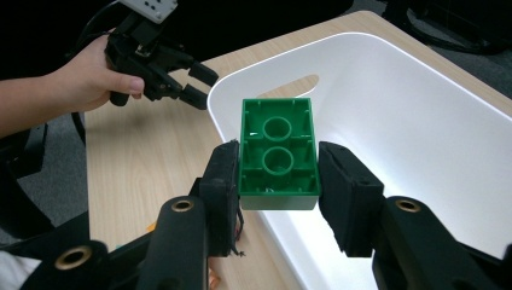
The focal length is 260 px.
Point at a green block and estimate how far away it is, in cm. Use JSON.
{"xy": [278, 150], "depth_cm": 9.7}
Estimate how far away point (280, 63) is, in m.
0.249
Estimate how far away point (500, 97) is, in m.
0.388
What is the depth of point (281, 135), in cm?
11.4
